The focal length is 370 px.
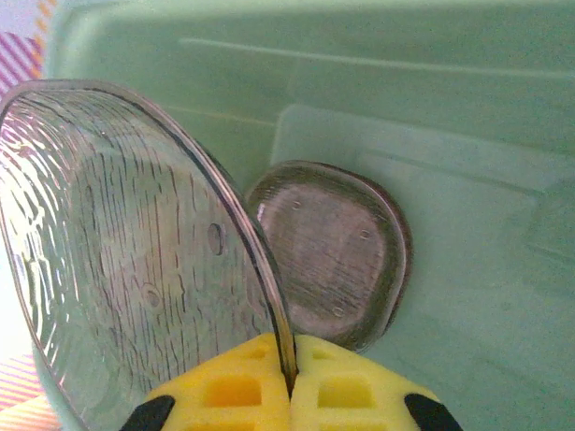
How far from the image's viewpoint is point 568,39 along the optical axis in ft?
0.285

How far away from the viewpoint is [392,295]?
10.24 inches

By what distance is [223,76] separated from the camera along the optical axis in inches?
9.84

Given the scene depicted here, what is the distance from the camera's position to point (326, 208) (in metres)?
0.287

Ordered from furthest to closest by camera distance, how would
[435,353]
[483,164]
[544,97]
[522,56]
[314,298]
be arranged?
[314,298], [435,353], [483,164], [544,97], [522,56]

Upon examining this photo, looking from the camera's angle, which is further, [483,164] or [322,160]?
[322,160]

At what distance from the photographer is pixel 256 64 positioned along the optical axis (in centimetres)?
20.3

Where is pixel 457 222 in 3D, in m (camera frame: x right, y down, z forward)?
(0.117, 0.005, 0.254)

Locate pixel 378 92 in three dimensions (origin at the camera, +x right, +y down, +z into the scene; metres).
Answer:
(0.048, -0.066, 0.197)

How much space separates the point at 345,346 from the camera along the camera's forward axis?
0.919ft

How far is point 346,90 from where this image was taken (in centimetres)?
21.4

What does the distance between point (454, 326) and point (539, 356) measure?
50 mm

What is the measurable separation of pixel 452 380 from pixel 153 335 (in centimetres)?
21.5

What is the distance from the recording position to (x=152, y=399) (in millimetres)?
62

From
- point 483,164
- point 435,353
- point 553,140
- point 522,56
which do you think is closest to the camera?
point 522,56

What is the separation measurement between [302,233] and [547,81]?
21.0 centimetres

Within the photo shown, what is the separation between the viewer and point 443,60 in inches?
4.76

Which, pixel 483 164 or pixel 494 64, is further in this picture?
pixel 483 164

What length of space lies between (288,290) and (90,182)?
0.665 feet

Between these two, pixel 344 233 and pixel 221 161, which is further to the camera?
pixel 221 161

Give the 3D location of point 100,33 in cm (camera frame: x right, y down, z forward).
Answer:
(-9.9, -9.7, 19.2)

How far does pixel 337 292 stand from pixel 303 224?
60 millimetres

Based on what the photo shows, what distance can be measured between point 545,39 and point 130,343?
0.180m
